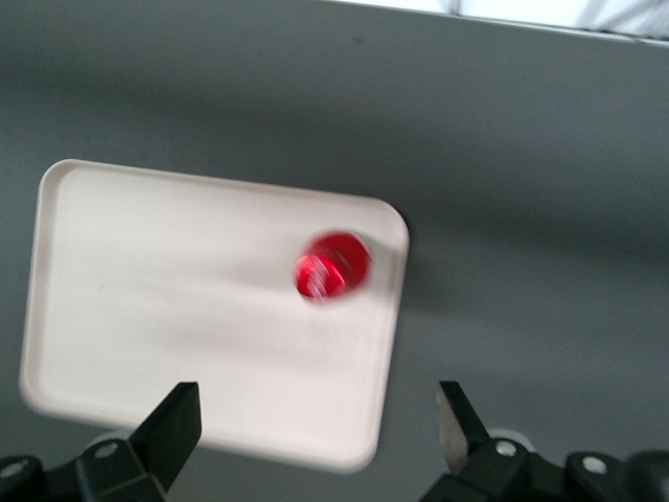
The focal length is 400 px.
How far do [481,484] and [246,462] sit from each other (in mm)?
406

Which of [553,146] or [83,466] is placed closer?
[83,466]

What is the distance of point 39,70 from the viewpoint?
1.349 feet

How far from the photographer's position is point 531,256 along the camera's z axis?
390 mm

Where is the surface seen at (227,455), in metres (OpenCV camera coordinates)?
(-0.118, 0.216, 0.422)

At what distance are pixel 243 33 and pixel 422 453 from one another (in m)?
0.459

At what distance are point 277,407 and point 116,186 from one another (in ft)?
0.924

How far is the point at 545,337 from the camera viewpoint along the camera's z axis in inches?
15.53

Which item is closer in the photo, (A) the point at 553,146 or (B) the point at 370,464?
(A) the point at 553,146

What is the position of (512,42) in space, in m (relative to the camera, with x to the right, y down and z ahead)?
(0.165, -0.199, 0.380)

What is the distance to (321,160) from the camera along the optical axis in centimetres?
39.8

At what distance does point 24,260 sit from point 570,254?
560mm

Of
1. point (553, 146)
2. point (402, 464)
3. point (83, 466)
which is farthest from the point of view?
point (402, 464)

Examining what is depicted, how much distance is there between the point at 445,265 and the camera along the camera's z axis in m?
0.396

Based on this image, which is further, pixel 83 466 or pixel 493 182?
pixel 493 182

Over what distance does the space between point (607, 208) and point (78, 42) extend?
55.1 centimetres

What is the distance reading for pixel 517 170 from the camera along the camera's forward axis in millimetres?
386

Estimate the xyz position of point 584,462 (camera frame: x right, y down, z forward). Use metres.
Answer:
(0.054, 0.047, 0.088)

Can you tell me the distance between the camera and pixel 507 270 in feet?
1.288

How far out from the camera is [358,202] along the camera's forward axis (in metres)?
0.396

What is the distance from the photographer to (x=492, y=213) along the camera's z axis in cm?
39.0

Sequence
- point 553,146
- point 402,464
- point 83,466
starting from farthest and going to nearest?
point 402,464
point 553,146
point 83,466

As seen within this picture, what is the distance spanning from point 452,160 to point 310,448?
324 mm
